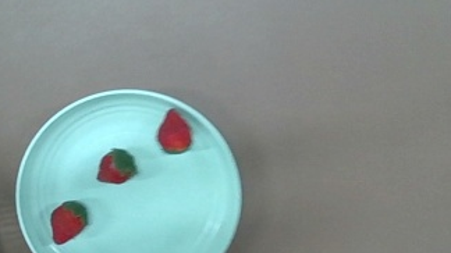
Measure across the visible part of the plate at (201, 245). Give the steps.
Real size ≈ 19.9 cm
Opposite edges: (16, 196), (241, 196)
Apparent size = 241 − 16 = 225 px
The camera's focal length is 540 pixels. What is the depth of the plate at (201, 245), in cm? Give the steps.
Depth = focal length × real size / apparent size = 540 × 19.9 / 225 = 47.8 cm
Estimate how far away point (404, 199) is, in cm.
52.1
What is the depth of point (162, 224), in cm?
50.5
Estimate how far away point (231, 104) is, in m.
0.490
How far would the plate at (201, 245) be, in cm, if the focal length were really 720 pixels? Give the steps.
Depth = focal length × real size / apparent size = 720 × 19.9 / 225 = 63.7 cm
